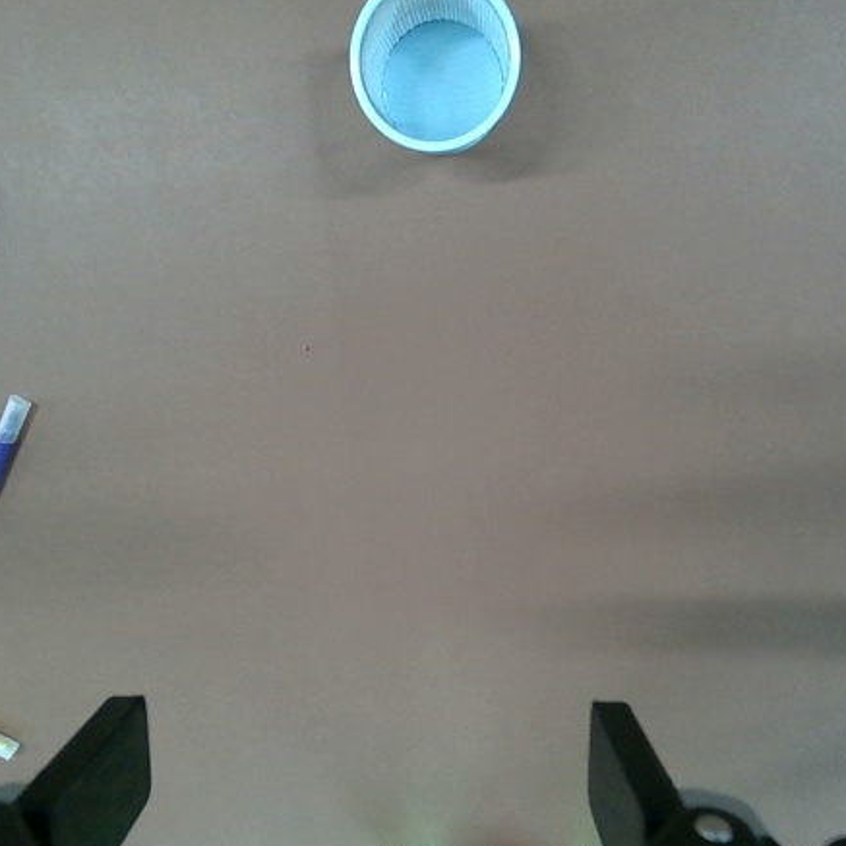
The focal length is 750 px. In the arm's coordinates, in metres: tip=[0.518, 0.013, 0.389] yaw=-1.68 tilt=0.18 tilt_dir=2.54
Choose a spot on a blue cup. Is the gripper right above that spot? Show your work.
Blue cup: at (434, 64)
Going straight down, the gripper lands at: (451, 379)
Offset right in the image ≈ -0.011 m
Offset up in the image ≈ 0.207 m
Image right, in the arm's axes = (cos(yaw), sin(yaw)) = (cos(-1.68), sin(-1.68)) = (-0.109, -0.994)
Image up, in the arm's axes = (-sin(yaw), cos(yaw)) = (0.994, -0.109)
Move = offset right · image right + offset up · image up = -0.011 · (-0.109, -0.994) + 0.207 · (0.994, -0.109) = (0.207, -0.012) m
Target = tip + move = (0.518, 0.013) + (0.207, -0.012) = (0.725, 0.001) m
Distance to move = √(0.207² + (-0.012)²) = 0.207 m
Lined up (within 0.02 m)? 0.207 ≥ 0.02, so no
